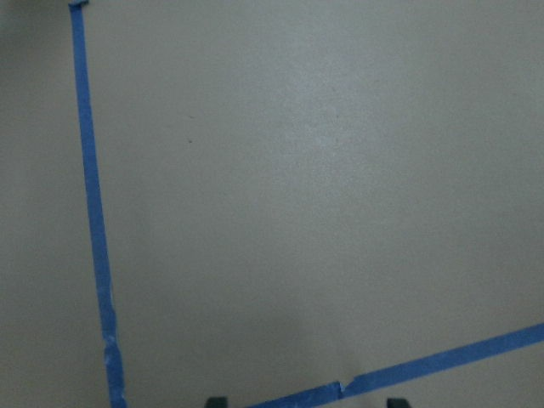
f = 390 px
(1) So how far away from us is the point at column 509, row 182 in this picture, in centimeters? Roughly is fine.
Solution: Somewhere near 28 cm.
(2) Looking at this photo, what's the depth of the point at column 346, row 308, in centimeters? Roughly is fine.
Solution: Looks like 25 cm.
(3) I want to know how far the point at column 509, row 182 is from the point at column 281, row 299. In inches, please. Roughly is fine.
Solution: I'd say 7 in.
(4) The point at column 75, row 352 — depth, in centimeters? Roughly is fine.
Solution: Its depth is about 24 cm.
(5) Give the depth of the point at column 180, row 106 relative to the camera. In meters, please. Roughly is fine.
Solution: 0.30 m or so.
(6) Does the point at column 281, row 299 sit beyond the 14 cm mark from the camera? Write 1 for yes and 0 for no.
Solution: 1
